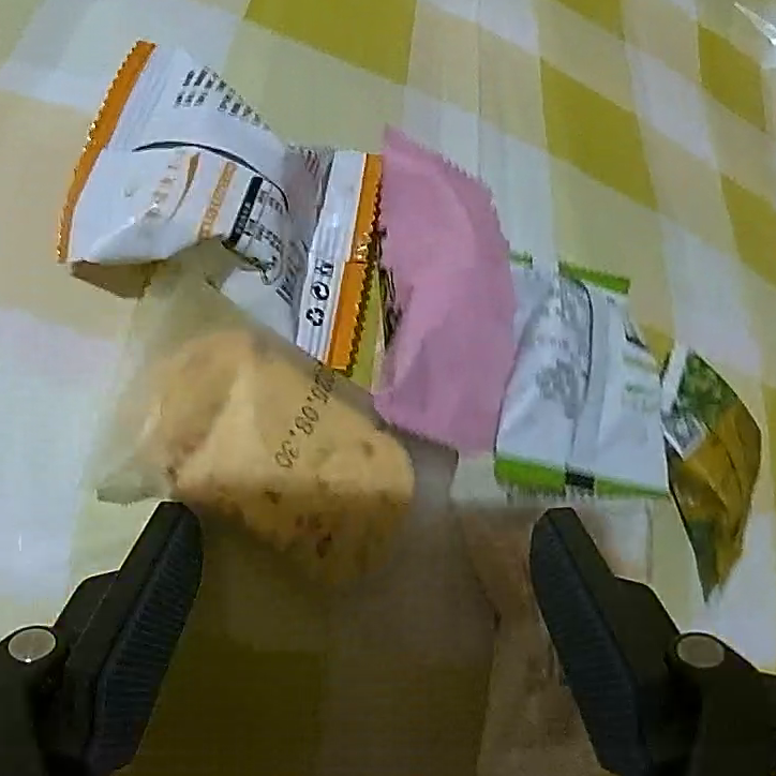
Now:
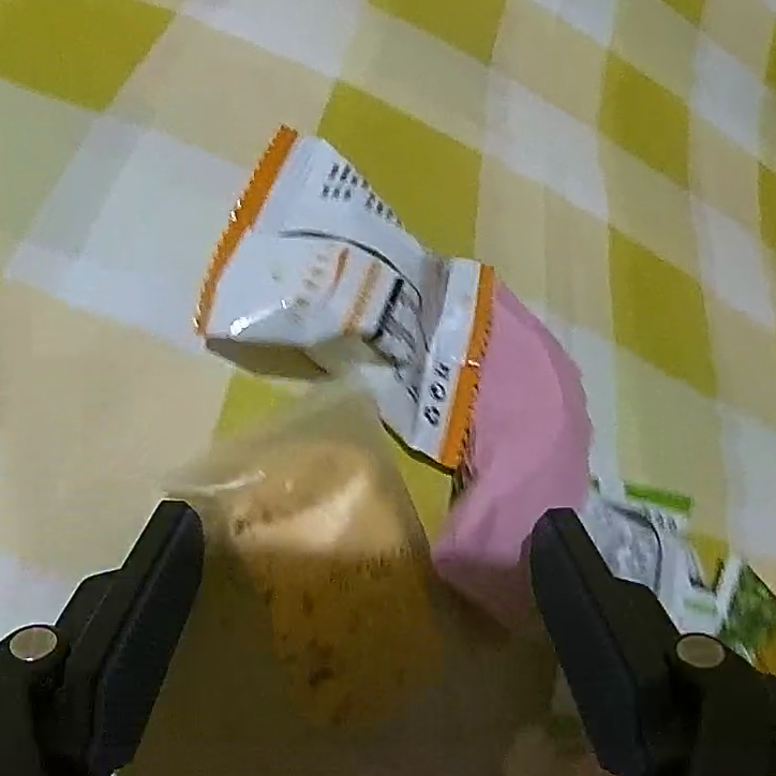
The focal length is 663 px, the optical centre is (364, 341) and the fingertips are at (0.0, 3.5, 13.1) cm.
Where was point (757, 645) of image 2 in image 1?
[708, 417]
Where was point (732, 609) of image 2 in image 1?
[681, 391]
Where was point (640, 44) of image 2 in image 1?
out of view
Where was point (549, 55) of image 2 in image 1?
out of view
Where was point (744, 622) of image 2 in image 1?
[693, 401]
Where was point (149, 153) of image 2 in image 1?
out of view
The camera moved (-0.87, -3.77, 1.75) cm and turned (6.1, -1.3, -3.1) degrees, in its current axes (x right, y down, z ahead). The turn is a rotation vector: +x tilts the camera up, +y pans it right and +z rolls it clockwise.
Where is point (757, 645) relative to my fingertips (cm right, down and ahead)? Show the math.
In image 1: (708, 417)
Lens distortion: too large to triangulate
Estimated depth ≈ 14.3 cm
Right of the camera ≈ 10.7 cm
Down from the camera ≈ 8.3 cm
Offset = (right, down, depth) − fingertips = (10.7, 8.3, 14.3) − (0.0, 3.5, 13.1) = (10.7, 4.8, 1.2) cm
Between the fingers? no
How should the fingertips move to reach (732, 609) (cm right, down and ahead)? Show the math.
In image 1: (681, 391)
Lens distortion: too large to triangulate
Estimated depth ≈ 14.6 cm
Right of the camera ≈ 9.8 cm
Down from the camera ≈ 7.1 cm
Offset = (right, down, depth) − fingertips = (9.8, 7.1, 14.6) − (0.0, 3.5, 13.1) = (9.8, 3.6, 1.5) cm
Between the fingers? no
